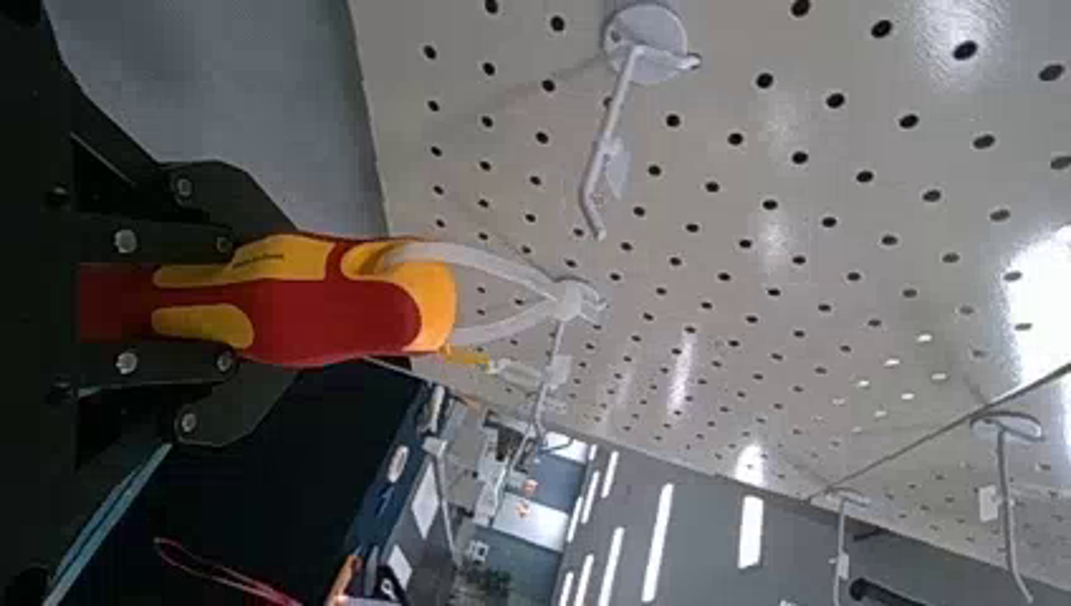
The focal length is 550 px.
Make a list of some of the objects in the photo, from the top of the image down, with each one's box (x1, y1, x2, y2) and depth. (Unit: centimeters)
1. white pegboard: [351, 0, 1071, 561]; 26.0 cm
2. white pegboard hook: [578, 3, 700, 240]; 21.7 cm
3. white pegboard hook: [970, 412, 1043, 603]; 33.6 cm

